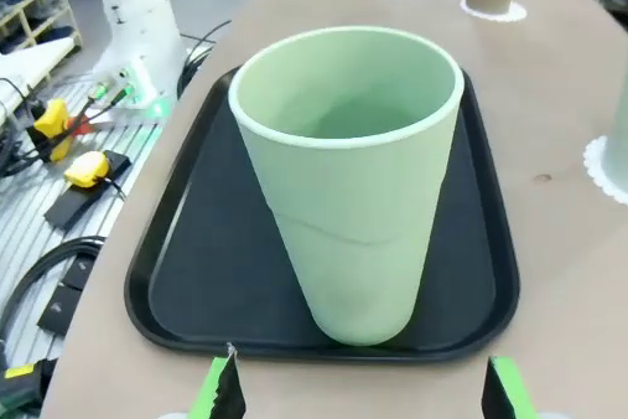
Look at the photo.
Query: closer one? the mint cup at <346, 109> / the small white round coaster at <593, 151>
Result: mint cup
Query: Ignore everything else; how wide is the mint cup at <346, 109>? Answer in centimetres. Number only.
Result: 7.2
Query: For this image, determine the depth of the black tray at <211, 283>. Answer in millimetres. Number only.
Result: 296
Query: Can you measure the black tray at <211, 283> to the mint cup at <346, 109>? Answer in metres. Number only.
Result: 0.156
